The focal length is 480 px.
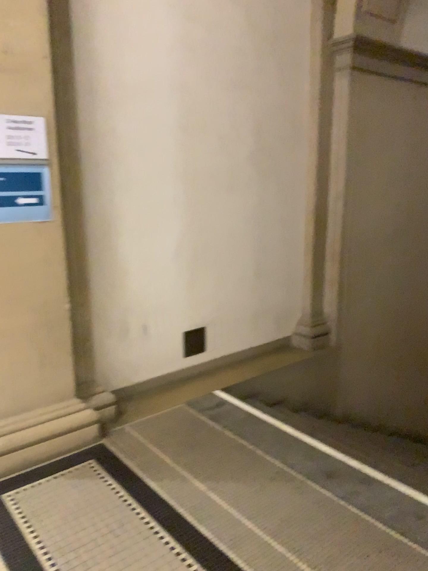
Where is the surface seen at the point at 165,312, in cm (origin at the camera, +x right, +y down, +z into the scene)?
(-36, 21, 347)

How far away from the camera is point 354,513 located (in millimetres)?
2193

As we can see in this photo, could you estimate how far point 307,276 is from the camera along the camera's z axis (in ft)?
14.2

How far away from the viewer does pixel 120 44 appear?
2914 millimetres

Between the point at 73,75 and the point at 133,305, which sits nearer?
the point at 73,75

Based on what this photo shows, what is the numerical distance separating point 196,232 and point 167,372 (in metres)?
1.07

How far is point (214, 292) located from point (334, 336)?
4.40ft

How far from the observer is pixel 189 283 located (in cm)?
357

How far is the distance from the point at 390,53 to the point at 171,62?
6.98 feet

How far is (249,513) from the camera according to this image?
2.19 meters

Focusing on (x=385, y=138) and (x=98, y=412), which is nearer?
(x=98, y=412)

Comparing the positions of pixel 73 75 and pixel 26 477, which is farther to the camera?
pixel 73 75

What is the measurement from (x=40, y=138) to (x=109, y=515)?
188 centimetres

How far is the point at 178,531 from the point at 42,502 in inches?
27.7

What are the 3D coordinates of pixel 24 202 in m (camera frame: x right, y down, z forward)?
(-0.97, -0.41, 2.43)

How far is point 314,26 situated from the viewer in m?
3.81

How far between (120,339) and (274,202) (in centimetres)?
171

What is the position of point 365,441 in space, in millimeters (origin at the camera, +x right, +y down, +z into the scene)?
(1186, 1241, 3762)

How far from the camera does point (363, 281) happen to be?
14.9 ft

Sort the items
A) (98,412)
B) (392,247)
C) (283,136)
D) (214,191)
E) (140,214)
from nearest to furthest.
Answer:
(98,412)
(140,214)
(214,191)
(283,136)
(392,247)

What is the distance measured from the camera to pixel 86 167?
2.91 m

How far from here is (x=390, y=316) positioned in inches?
188

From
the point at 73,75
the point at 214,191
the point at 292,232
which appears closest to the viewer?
the point at 73,75
